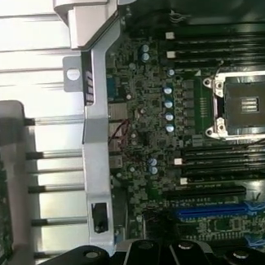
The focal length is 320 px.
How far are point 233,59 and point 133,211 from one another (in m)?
0.203

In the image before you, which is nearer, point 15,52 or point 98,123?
point 98,123

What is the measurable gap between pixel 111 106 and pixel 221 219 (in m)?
0.180

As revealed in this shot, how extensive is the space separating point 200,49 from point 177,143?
107 mm

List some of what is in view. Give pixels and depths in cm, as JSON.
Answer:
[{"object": "motherboard", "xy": [244, 167], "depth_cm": 35.7}]

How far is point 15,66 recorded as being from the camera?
1.223ft

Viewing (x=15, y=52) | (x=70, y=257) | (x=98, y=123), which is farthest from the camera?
(x=15, y=52)

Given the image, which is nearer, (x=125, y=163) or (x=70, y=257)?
(x=70, y=257)

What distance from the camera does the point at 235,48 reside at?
0.348m

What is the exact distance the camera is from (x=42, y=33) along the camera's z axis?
1.212ft

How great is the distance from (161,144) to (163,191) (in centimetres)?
5.3

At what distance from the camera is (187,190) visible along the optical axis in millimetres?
361

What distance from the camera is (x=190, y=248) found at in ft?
0.355

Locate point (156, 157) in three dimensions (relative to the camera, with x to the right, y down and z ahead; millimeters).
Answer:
(27, 28, 359)

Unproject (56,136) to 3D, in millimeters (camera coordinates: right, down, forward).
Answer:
(-88, 4, 378)

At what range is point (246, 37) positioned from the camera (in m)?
0.347

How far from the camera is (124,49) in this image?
35.2 centimetres

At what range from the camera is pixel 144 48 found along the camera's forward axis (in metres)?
0.344
